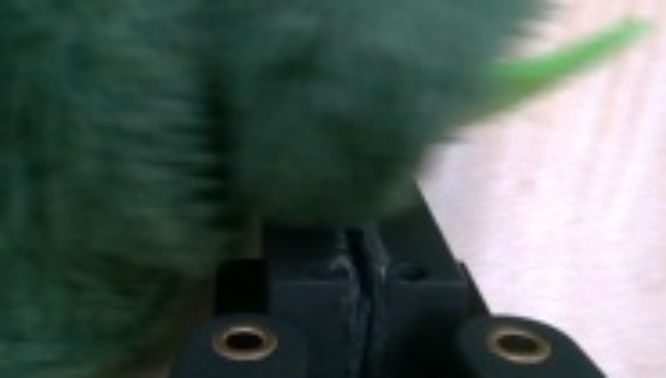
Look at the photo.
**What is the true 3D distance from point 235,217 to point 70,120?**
0.022 meters

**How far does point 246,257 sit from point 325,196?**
0.013 meters

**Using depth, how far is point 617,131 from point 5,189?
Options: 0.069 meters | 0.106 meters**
0.106 meters

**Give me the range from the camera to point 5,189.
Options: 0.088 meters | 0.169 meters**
0.088 meters

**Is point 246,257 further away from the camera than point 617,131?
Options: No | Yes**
No

